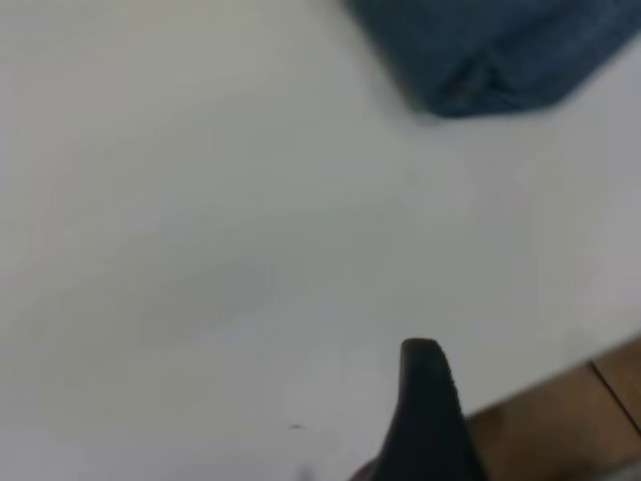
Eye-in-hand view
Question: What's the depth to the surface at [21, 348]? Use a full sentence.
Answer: The surface at [21, 348] has a depth from the camera of 391 mm.

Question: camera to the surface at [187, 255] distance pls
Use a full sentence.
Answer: The estimated depth of the surface at [187, 255] from the camera is 424 mm.

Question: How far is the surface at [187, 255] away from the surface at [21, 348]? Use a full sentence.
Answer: The distance from the surface at [187, 255] to the surface at [21, 348] is 117 mm.

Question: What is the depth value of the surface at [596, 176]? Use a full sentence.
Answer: By my estimate, the surface at [596, 176] is 482 mm from the camera.

